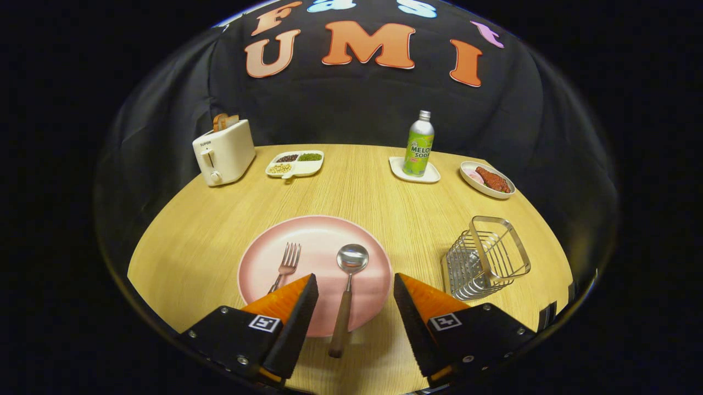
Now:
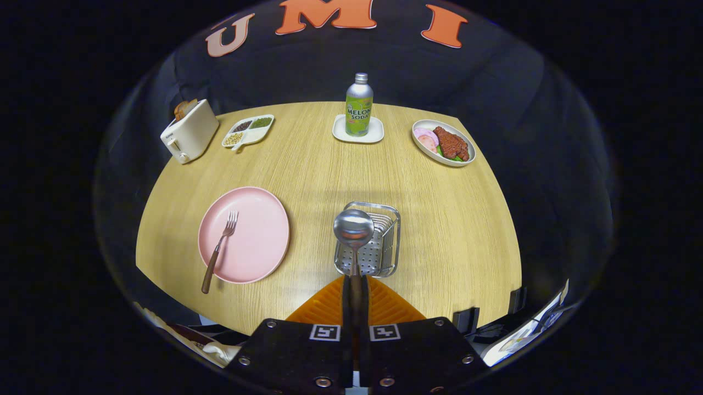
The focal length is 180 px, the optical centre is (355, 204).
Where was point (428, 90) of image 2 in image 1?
[457, 135]
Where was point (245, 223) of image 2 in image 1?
[311, 260]
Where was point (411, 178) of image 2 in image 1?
[476, 211]
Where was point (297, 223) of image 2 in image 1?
[387, 258]
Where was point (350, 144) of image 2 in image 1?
[412, 183]
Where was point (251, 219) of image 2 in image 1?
[320, 254]
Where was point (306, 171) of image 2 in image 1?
[379, 206]
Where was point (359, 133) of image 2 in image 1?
[419, 172]
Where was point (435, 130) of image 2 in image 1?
[477, 170]
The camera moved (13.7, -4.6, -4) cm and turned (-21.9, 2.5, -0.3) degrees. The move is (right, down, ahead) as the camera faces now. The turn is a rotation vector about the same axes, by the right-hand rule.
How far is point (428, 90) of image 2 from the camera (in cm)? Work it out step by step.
In image 1: (457, 135)
Lens distortion: too large to triangulate
Depth ≈ 52.3 cm
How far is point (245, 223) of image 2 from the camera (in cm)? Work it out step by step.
In image 1: (311, 260)
Lens distortion: too large to triangulate
Depth ≈ 29.1 cm
